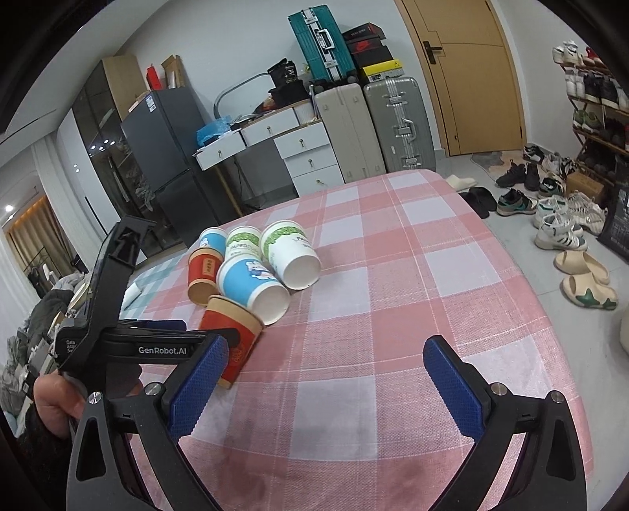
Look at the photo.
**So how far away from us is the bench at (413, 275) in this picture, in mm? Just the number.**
269

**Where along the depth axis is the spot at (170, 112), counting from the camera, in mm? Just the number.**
1296

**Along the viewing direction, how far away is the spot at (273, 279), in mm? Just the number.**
277

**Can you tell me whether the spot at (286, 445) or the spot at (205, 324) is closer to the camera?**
spot at (286, 445)

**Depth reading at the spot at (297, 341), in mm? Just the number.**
254

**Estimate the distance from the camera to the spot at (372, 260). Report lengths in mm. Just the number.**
316

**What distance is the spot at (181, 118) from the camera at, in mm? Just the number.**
1427

